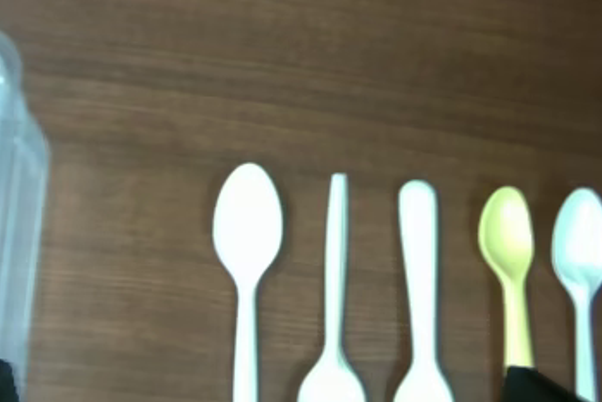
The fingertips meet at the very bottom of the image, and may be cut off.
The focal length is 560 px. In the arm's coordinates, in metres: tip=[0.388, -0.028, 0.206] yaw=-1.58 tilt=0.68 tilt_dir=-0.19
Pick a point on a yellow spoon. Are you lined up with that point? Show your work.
Yellow spoon: at (506, 237)
Going straight down, the gripper lands at: (199, 341)
Gap right in the image ≈ 0.175 m
Gap up in the image ≈ 0.061 m
Image right, in the arm's axes = (cos(yaw), sin(yaw)) = (cos(-1.58), sin(-1.58)) = (-0.009, -1.000)
Image up, in the arm's axes = (-sin(yaw), cos(yaw)) = (1.000, -0.009)
Move = gap right × image right + gap up × image up = 0.175 × (-0.009, -1.000) + 0.061 × (1.000, -0.009) = (0.059, -0.176) m
New position = tip + move = (0.388, -0.028) + (0.059, -0.176) = (0.447, -0.204) m
Length of the move = √(0.059² + (-0.176)²) = 0.186 m
Lined up (within 0.02 m)? 0.186 ≥ 0.02, so no
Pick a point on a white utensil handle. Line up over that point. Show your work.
White utensil handle: at (418, 194)
Going straight down, the gripper lands at: (199, 341)
Gap right in the image ≈ 0.126 m
Gap up in the image ≈ 0.086 m
Image right, in the arm's axes = (cos(yaw), sin(yaw)) = (cos(-1.58), sin(-1.58)) = (-0.009, -1.000)
Image up, in the arm's axes = (-sin(yaw), cos(yaw)) = (1.000, -0.009)
Move = gap right × image right + gap up × image up = 0.126 × (-0.009, -1.000) + 0.086 × (1.000, -0.009) = (0.085, -0.127) m
New position = tip + move = (0.388, -0.028) + (0.085, -0.127) = (0.473, -0.155) m
Length of the move = √(0.085² + (-0.127)²) = 0.153 m
Lined up before the move (within 0.02 m)? 0.153 ≥ 0.02, so no
